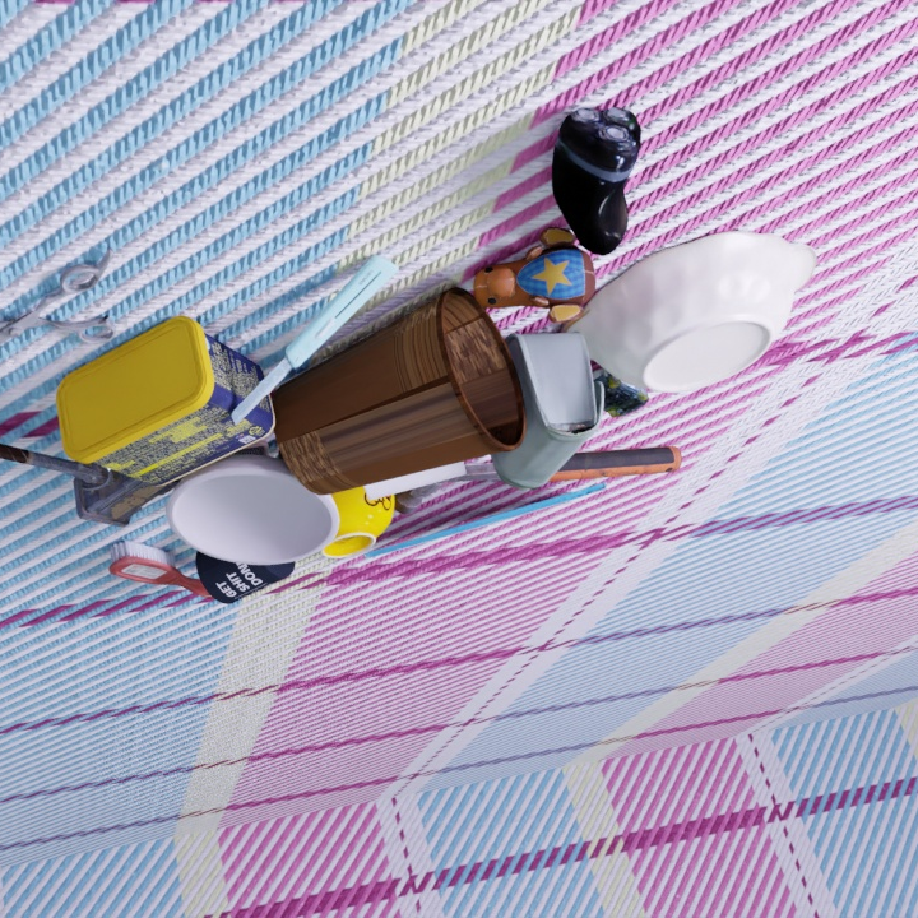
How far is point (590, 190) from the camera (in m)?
0.765
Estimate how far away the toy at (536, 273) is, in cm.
89.6
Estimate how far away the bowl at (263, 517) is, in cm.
101.8
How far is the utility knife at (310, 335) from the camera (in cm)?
85.9
